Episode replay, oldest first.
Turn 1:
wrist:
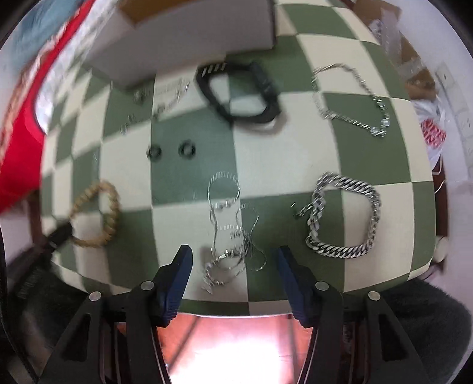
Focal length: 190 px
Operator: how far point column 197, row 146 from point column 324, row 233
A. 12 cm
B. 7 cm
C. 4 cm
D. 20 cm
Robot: A
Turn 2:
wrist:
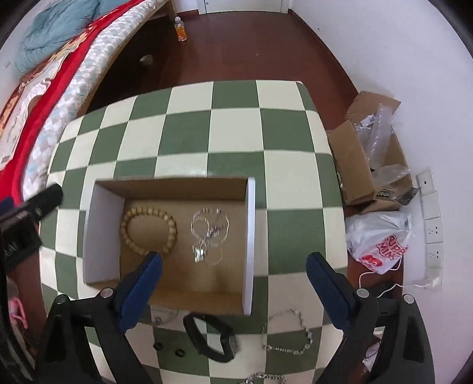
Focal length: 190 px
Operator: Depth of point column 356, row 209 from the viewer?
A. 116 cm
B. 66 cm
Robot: B
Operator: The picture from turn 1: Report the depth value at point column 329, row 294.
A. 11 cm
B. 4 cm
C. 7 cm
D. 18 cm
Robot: C
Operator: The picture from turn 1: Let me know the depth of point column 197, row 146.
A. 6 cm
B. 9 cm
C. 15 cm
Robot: C
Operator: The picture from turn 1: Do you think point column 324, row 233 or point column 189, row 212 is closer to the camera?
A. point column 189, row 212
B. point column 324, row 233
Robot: B
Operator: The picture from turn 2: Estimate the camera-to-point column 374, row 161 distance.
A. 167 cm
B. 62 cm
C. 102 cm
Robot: B
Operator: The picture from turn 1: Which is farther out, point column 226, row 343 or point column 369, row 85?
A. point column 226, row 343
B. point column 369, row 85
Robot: A
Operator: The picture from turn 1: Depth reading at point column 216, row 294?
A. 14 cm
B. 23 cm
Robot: A
